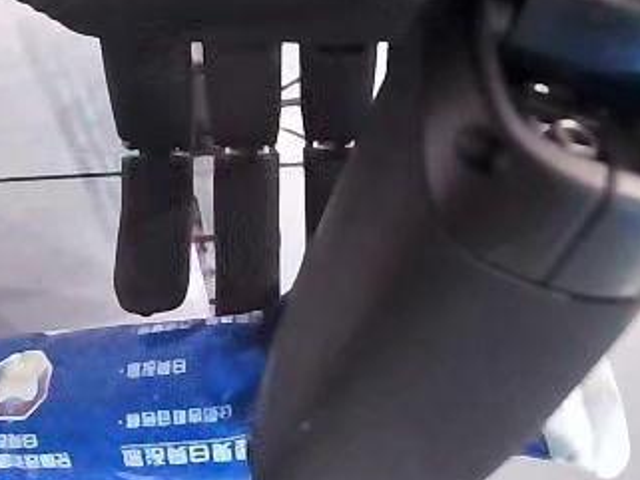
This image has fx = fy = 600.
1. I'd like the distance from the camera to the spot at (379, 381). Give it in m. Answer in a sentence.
It's 0.068 metres away.
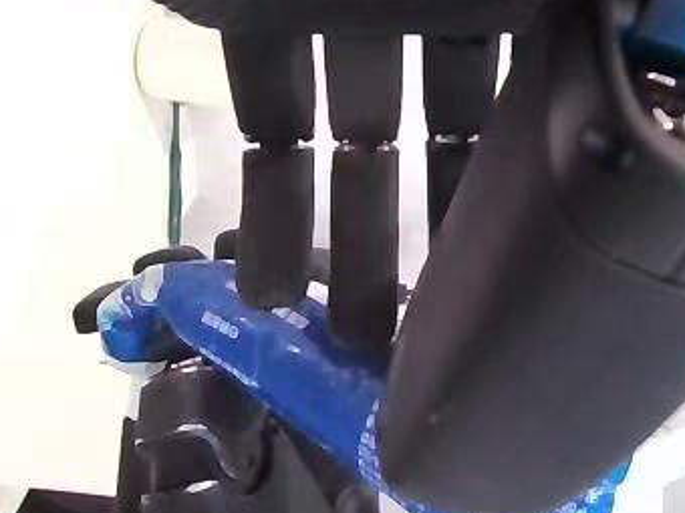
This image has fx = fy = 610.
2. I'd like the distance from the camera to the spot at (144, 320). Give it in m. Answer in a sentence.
It's 0.187 metres away.
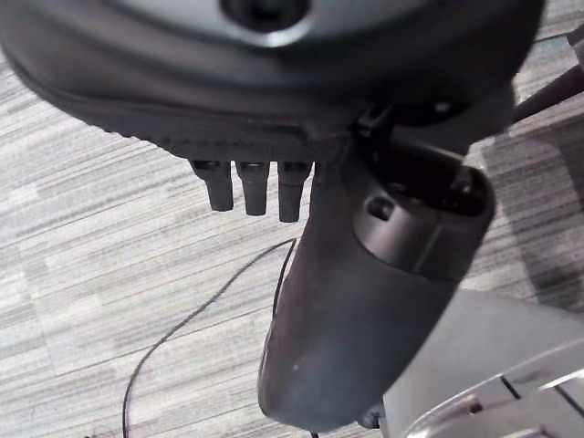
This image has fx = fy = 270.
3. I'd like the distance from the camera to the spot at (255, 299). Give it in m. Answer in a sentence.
It's 0.579 metres away.
